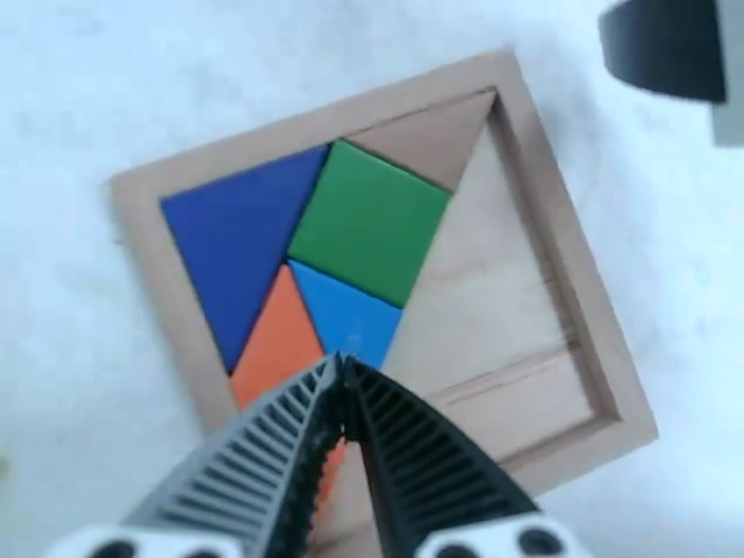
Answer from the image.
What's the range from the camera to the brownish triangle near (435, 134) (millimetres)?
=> 154 millimetres
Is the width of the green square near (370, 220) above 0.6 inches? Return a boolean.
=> True
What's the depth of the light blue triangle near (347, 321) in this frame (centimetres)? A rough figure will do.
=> 15 centimetres
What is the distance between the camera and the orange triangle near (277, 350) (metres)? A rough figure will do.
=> 0.14 metres
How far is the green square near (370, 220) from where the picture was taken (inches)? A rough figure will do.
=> 6 inches
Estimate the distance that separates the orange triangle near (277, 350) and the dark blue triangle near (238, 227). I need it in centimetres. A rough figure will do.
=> 4 centimetres
